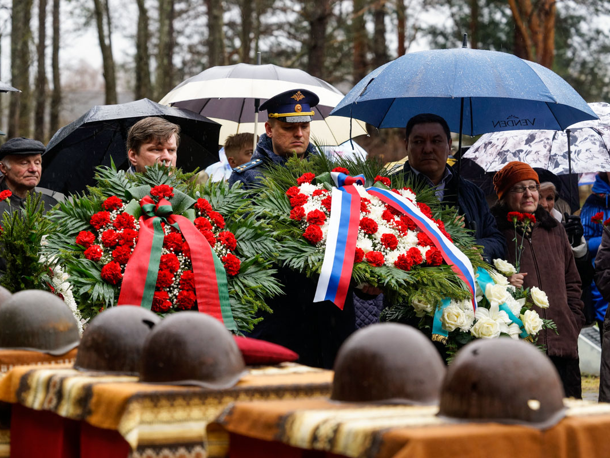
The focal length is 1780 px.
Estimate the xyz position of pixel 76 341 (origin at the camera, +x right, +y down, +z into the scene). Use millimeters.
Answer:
(-768, 378, 6013)

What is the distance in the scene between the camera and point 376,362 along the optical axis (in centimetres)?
413

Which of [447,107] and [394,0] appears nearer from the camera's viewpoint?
[447,107]

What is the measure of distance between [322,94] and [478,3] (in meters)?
24.1

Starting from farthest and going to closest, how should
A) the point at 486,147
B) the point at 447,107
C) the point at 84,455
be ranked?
the point at 486,147 > the point at 447,107 > the point at 84,455

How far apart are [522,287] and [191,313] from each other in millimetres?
6239

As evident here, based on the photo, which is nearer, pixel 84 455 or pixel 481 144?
pixel 84 455

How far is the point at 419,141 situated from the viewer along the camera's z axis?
1002 centimetres

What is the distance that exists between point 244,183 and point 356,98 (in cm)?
81

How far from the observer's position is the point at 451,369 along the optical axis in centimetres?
392

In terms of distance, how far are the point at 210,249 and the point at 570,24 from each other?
31.4 m

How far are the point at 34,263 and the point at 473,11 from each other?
99.3ft

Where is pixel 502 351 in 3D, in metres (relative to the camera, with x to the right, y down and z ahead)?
(0.42, 0.26, 3.82)

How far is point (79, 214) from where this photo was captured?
8377 mm

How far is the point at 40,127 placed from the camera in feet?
142

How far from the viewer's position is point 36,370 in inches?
205

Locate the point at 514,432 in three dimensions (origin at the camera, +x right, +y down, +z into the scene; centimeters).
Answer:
(43, 41, 363)

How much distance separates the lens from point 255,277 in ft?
27.5

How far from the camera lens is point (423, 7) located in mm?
38401

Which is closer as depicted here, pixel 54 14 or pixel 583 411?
pixel 583 411

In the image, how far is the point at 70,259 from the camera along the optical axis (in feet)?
25.9

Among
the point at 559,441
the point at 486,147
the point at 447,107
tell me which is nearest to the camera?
the point at 559,441

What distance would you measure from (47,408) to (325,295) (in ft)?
11.5
